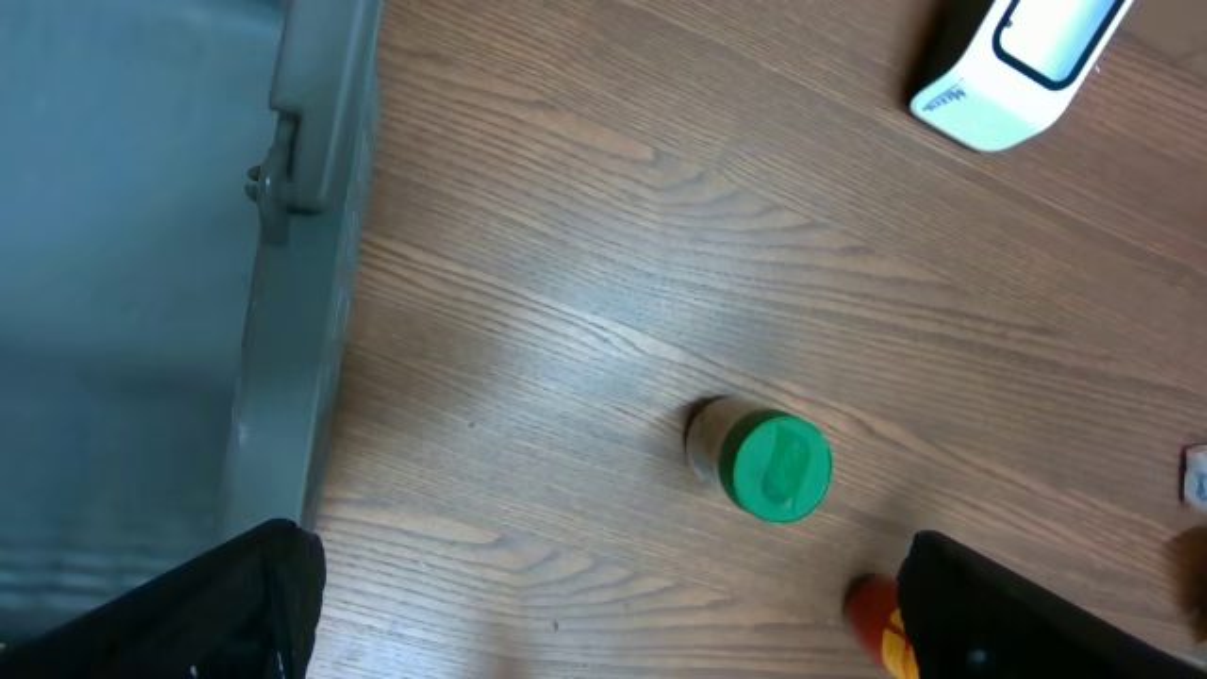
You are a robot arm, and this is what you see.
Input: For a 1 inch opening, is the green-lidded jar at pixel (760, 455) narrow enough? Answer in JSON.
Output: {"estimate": false}
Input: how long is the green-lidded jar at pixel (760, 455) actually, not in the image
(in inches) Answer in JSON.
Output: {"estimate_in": 3.9}
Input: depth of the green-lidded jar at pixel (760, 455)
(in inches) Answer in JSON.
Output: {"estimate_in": 14.2}
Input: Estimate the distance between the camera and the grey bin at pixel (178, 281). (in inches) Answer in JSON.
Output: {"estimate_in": 14.1}
